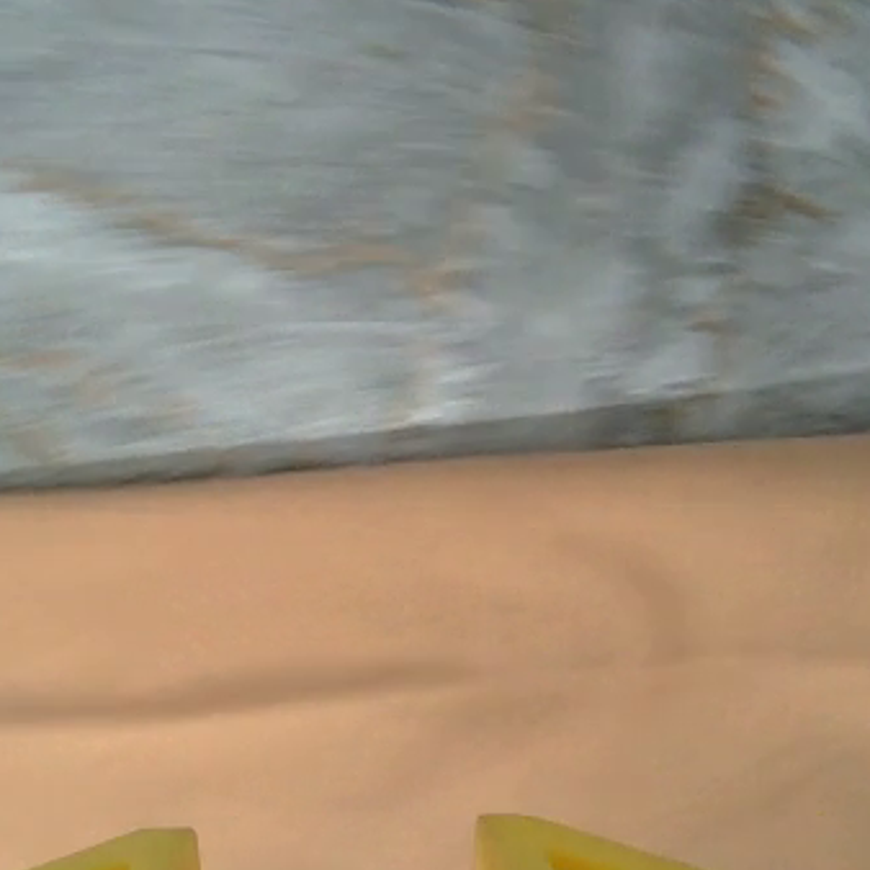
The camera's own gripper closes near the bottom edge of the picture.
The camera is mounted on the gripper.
Determine whether the gripper is lined up with the cloth at (271, 642) to a tolerance of 1 cm.
(A) Yes
(B) No

B

What's the depth to the cloth at (271, 642)?
(A) 24.5 cm
(B) 16.5 cm

B

